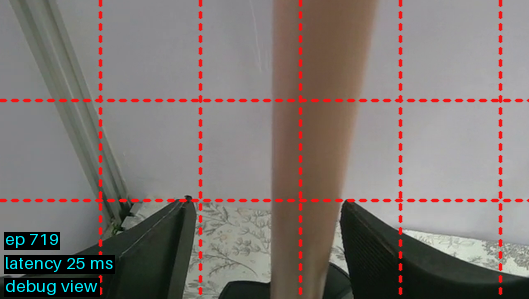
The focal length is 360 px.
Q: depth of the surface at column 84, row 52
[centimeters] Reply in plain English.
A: From the viewpoint of this photo, the surface at column 84, row 52 is 42.2 cm away.
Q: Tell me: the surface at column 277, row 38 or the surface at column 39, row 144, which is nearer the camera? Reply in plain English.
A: Out of the surface at column 277, row 38 and the surface at column 39, row 144, closest to the camera is the surface at column 277, row 38.
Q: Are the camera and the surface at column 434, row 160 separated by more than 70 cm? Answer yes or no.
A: no
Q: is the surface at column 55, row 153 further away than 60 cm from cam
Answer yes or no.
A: no
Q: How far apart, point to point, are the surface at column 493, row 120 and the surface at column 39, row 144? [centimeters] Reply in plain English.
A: As the crow flies, the surface at column 493, row 120 to the surface at column 39, row 144 is 51.2 cm.
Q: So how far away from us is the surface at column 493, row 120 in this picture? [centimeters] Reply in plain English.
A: The distance from the camera to the surface at column 493, row 120 comes out to 38.3 cm.
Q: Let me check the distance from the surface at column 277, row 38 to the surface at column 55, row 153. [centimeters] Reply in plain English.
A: The distance from the surface at column 277, row 38 to the surface at column 55, row 153 is 45.2 cm.
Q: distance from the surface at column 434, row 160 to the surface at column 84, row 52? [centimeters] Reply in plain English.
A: The surface at column 434, row 160 and the surface at column 84, row 52 are 44.0 cm apart.
